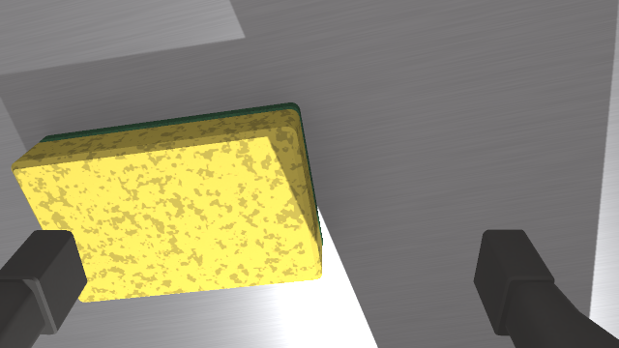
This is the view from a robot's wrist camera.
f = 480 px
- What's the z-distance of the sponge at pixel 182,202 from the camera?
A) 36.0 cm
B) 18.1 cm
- B
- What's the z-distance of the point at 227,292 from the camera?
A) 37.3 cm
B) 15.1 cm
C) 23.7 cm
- C
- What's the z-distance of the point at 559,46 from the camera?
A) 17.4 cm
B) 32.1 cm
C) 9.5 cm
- A
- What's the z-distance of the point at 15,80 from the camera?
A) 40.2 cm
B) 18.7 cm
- B
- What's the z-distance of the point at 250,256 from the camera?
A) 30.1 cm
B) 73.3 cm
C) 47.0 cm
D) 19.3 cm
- D
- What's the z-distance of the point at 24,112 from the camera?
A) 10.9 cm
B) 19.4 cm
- B
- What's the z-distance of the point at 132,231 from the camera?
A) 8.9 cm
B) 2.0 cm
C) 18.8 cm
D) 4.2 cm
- C
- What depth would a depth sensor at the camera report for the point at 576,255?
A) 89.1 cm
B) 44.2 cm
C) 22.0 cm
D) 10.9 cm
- C
